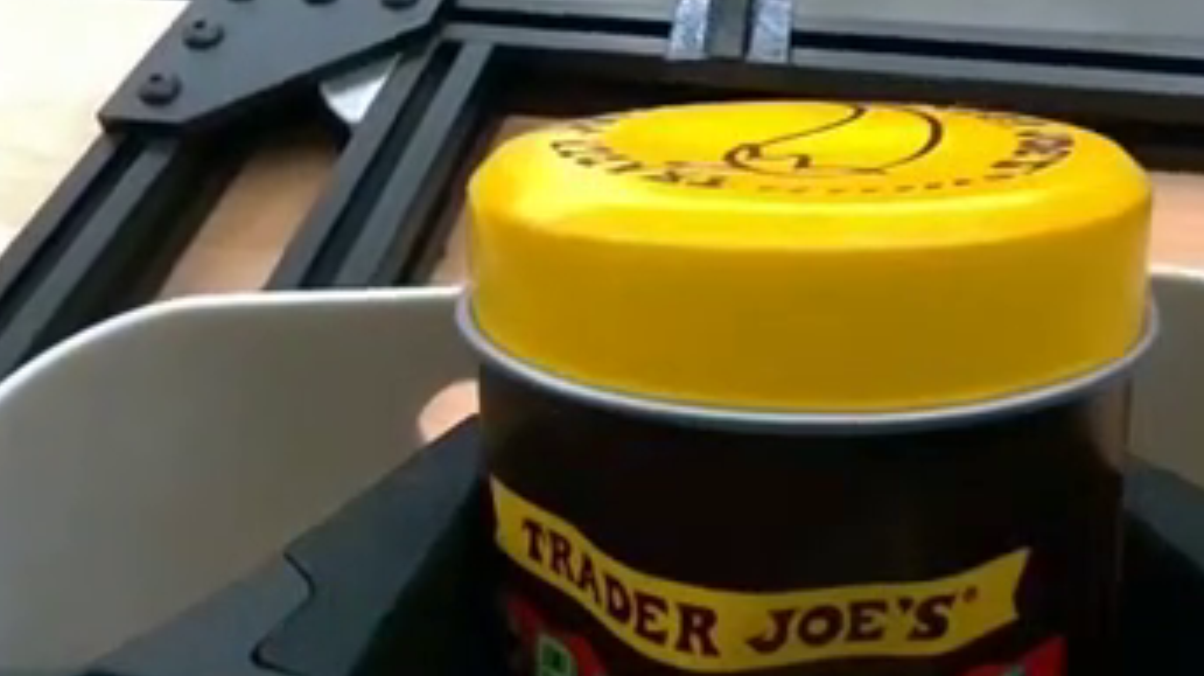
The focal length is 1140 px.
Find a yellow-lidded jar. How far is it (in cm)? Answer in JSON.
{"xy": [803, 453], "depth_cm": 6.8}
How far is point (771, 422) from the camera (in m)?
0.067
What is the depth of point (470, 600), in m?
0.084
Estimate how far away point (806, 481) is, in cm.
6.9
